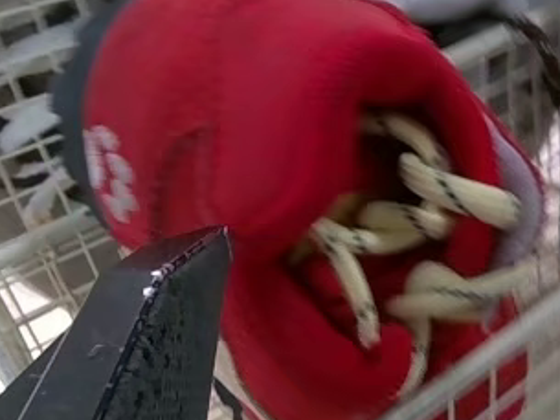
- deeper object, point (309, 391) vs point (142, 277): Point (309, 391).
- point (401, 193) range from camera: 132 millimeters.
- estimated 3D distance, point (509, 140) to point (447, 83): 20 millimeters.
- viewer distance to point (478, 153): 125 millimeters.
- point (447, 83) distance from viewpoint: 123 millimeters.
